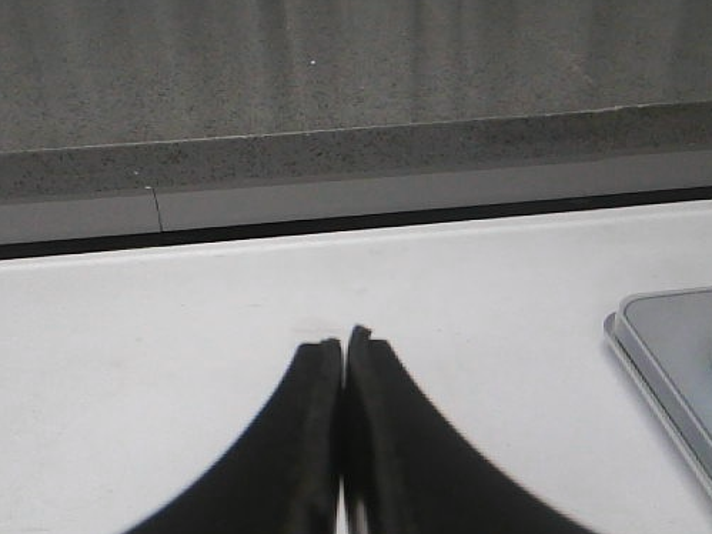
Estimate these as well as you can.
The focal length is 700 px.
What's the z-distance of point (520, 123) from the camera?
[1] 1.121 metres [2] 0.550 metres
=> 2
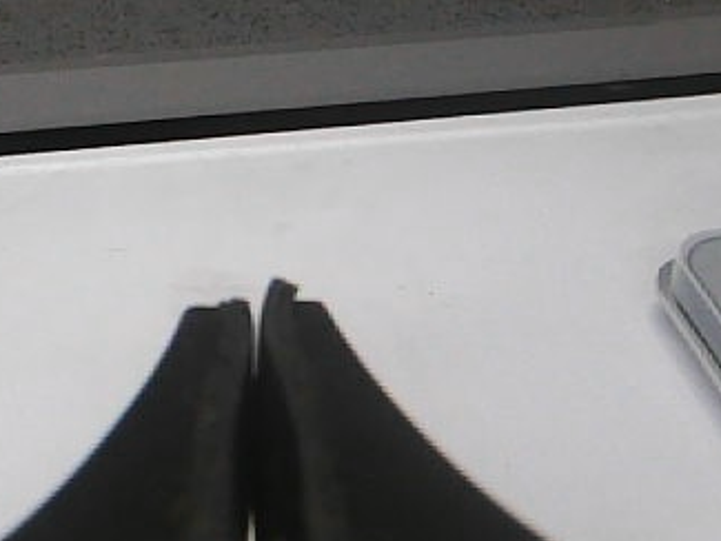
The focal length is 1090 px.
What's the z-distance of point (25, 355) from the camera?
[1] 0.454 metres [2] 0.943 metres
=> 1
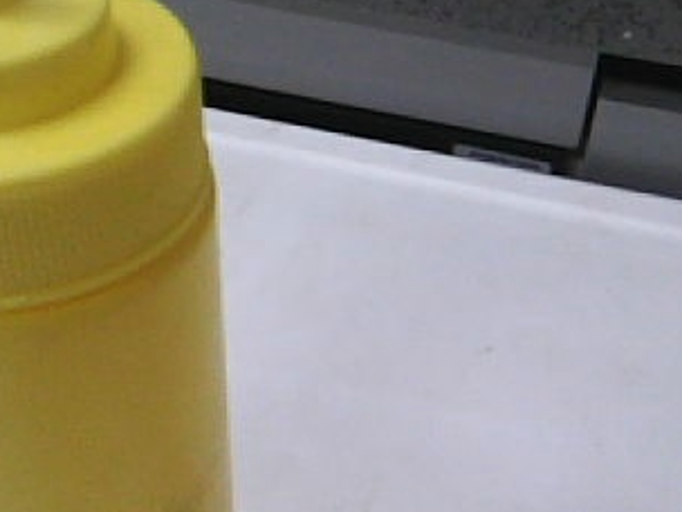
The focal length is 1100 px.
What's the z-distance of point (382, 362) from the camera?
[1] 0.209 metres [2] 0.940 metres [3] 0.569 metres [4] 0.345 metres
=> 4
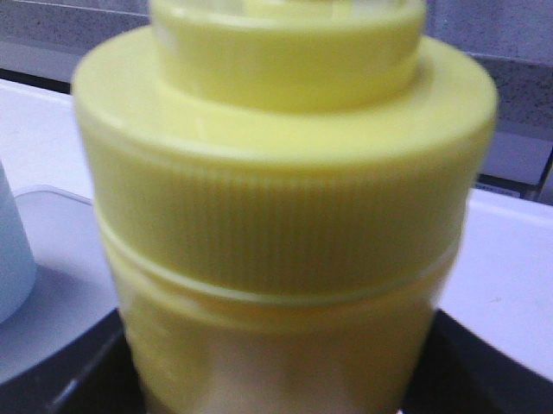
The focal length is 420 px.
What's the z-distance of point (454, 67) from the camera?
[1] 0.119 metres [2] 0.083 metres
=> 1
